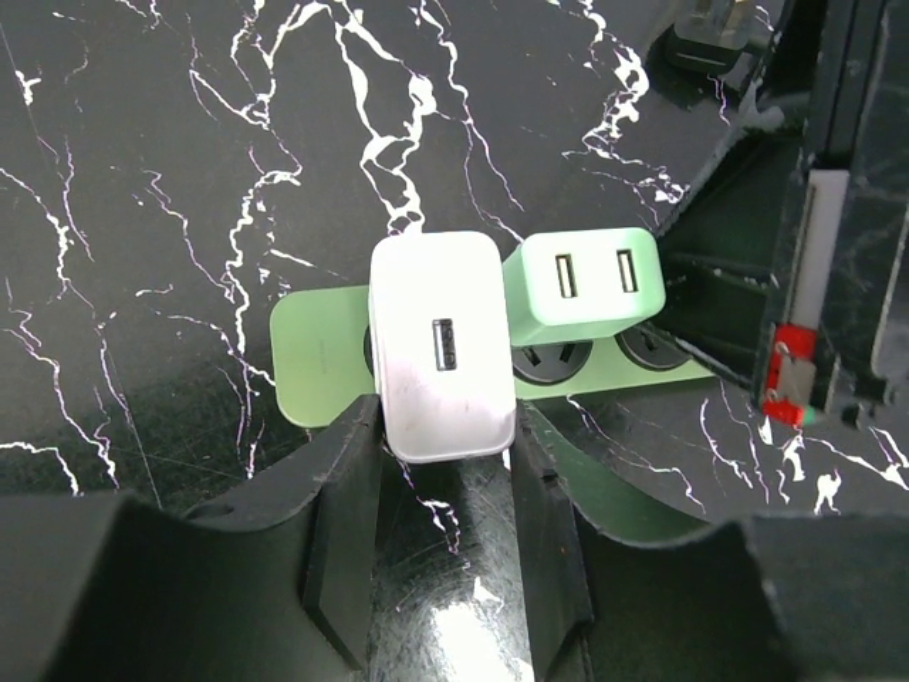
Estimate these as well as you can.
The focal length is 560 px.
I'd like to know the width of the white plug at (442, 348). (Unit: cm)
about 3.2 centimetres
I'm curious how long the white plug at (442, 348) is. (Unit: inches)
about 2.1 inches
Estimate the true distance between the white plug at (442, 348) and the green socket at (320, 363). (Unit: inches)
about 2.7 inches
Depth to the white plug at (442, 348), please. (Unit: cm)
about 13.1 centimetres
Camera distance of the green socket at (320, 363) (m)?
about 0.184 metres
